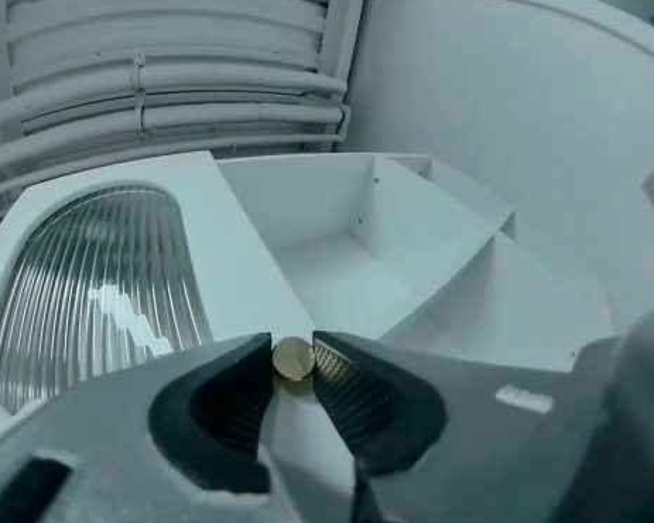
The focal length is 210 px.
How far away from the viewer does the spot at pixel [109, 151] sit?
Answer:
Roughly 490 mm
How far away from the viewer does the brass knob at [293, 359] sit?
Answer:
Roughly 111 mm
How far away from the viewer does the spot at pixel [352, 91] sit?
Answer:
Roughly 1123 mm
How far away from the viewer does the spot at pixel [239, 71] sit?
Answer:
Roughly 579 mm
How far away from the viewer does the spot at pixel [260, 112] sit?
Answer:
Roughly 749 mm
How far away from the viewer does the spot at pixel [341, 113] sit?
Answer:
Roughly 1007 mm
